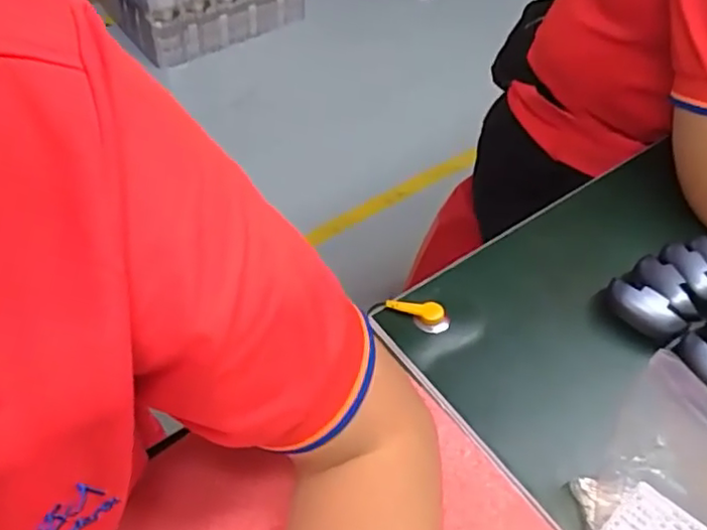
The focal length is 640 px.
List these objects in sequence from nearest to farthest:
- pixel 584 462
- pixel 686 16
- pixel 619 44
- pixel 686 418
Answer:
pixel 686 418 < pixel 584 462 < pixel 686 16 < pixel 619 44

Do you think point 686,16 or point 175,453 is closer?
point 175,453

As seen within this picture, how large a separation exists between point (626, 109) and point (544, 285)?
0.809ft

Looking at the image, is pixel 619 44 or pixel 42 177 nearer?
pixel 42 177

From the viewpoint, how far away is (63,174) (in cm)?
17.9

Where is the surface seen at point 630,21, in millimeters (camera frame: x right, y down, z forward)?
(259, -228, 598)

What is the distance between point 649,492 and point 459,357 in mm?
142

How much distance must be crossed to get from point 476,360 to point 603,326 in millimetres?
102

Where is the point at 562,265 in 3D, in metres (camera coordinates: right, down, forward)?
(0.161, 0.000, 0.491)

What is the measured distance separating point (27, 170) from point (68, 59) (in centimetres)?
3.5

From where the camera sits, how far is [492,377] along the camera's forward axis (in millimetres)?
433

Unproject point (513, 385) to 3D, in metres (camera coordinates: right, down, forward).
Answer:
(0.109, 0.082, 0.432)

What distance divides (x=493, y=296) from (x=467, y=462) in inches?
5.42

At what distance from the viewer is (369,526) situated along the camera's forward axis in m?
0.287

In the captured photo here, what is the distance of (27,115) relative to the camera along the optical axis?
6.81 inches

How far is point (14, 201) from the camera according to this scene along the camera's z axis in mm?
175

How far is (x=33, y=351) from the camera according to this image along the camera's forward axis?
7.55 inches

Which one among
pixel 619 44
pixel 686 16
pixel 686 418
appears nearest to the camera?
pixel 686 418

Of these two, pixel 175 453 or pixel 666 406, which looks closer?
pixel 666 406

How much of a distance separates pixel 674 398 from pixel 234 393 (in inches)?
8.52

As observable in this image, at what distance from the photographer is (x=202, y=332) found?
230 mm

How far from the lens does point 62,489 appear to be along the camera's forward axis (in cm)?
23.0

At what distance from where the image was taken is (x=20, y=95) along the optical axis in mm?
173
